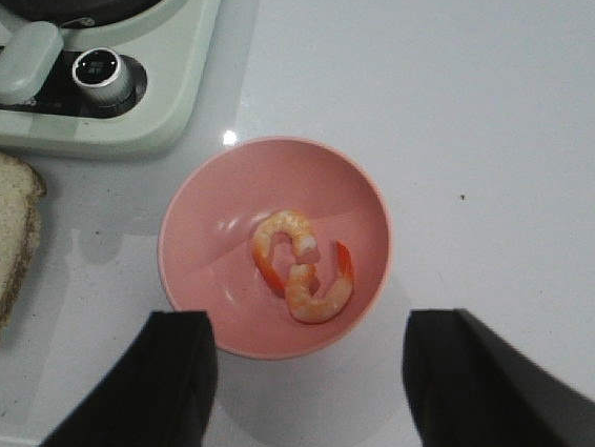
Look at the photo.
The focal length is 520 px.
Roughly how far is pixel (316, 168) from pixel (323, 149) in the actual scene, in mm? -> 16 mm
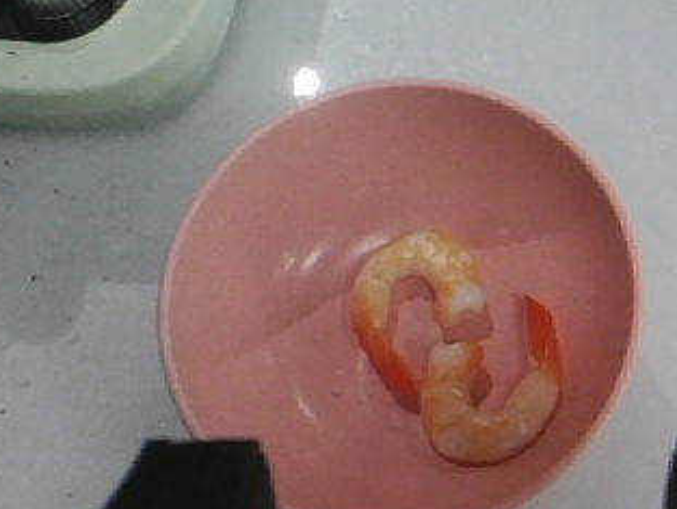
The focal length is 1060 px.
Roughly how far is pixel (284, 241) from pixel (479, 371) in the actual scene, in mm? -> 73 mm
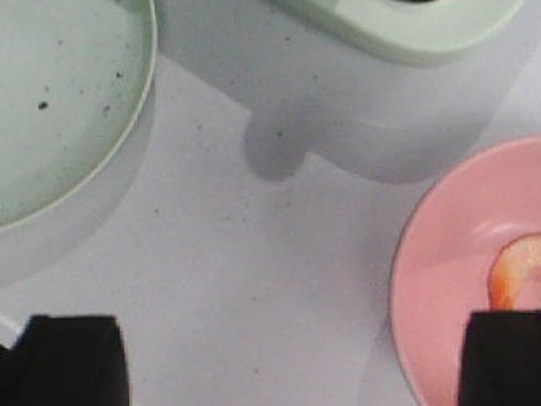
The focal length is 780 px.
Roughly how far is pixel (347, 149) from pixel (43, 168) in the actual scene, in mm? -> 137 mm
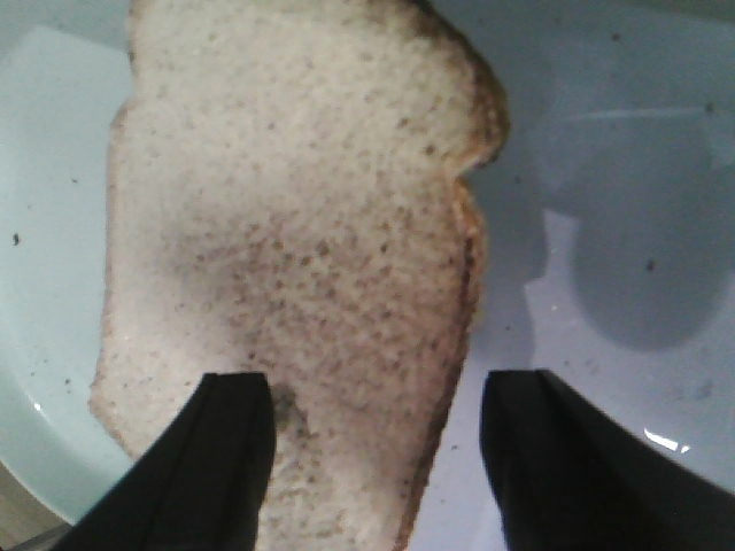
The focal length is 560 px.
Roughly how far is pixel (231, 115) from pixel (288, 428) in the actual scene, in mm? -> 72 mm
